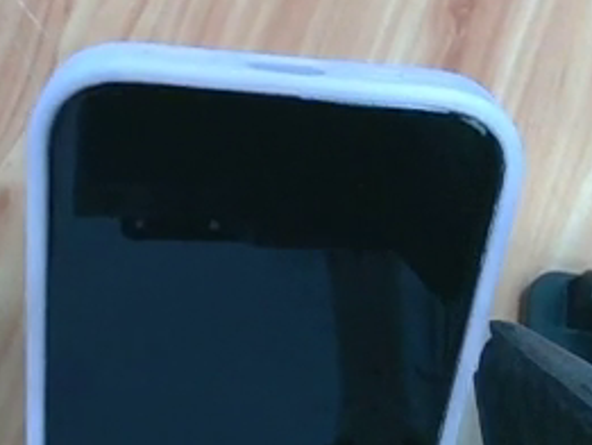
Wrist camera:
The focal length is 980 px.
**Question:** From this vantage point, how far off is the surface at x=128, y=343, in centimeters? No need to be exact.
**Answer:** 16 cm

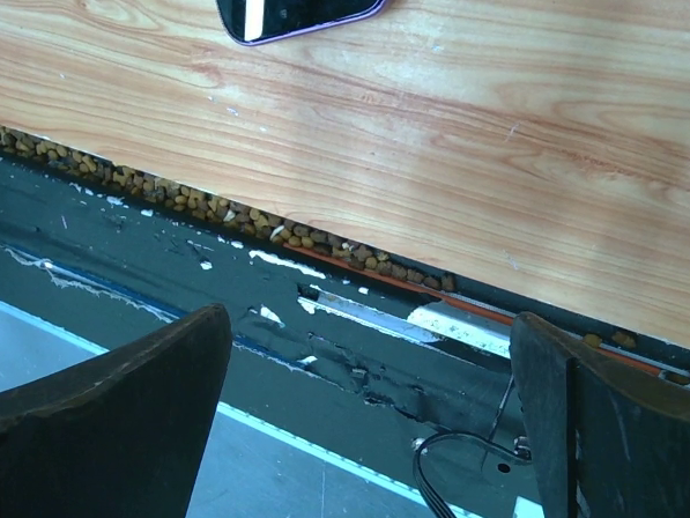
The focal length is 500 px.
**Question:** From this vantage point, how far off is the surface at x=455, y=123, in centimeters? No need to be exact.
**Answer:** 18 cm

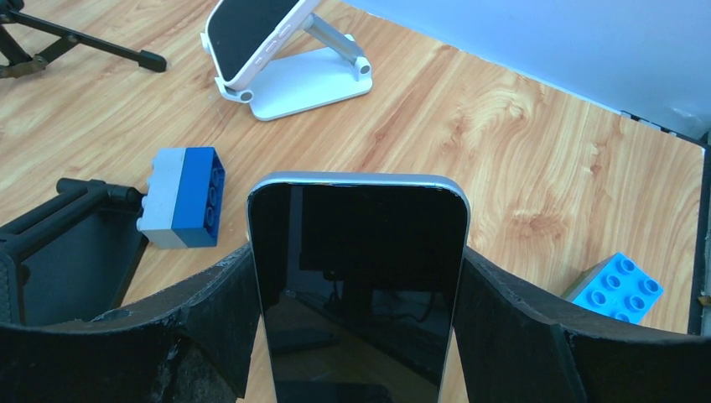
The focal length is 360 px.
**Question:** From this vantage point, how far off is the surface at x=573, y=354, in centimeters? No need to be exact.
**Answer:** 6 cm

